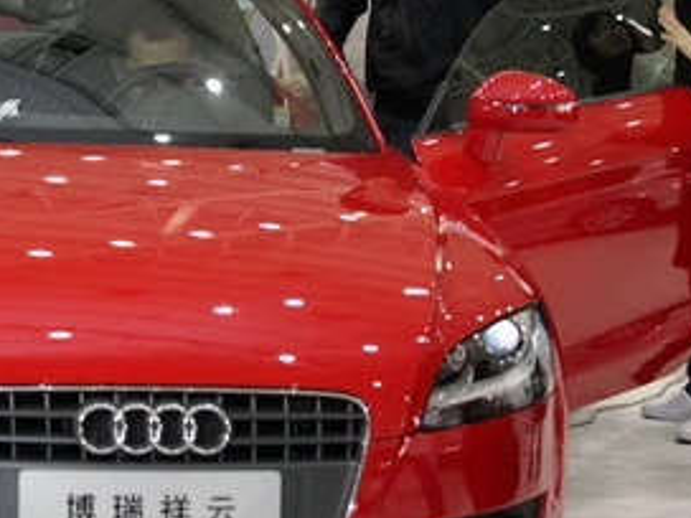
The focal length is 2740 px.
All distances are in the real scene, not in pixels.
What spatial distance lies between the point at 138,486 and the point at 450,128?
2.01 meters

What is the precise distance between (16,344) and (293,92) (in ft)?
4.63

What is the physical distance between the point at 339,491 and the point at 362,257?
1.70ft

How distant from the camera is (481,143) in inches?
218

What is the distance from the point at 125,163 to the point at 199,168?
0.13 m

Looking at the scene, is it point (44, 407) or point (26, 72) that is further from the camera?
point (26, 72)

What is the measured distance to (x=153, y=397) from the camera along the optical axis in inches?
159

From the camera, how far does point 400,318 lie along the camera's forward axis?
430 cm

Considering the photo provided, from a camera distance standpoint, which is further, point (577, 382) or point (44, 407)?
point (577, 382)

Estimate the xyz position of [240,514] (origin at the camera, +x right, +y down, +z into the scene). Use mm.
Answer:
(-157, 380, 4071)

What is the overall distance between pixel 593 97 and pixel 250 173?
4.50 feet

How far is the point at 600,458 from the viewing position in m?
6.67

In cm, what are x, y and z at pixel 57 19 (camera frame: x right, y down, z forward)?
(-57, -47, 540)

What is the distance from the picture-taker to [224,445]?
4066mm

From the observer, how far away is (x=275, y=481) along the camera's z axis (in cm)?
408

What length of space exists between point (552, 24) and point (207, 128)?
120 cm

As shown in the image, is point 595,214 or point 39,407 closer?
point 39,407

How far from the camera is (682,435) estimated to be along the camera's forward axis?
6851 millimetres

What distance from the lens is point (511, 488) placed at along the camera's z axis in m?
4.33

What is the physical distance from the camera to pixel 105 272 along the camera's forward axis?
429 centimetres

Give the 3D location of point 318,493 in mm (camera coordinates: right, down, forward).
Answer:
(-40, 352, 4107)
